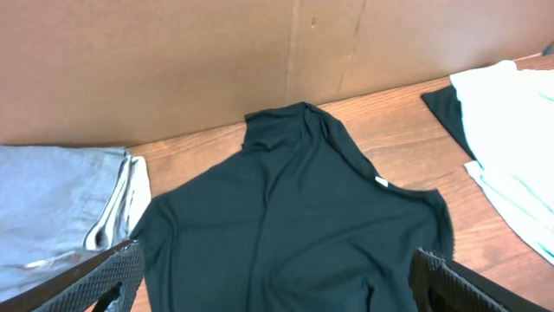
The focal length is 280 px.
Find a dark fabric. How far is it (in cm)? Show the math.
Location: (281, 235)
Endpoints: (149, 207), (446, 207)
Apparent size = 446 - 149 = 297 px
True size ≈ 60.7 cm
Distance = focal length * true size / apparent size = 280 * 60.7 / 297 = 57.2 cm
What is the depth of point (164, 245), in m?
0.547
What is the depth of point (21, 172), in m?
0.500
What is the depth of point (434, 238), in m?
0.553
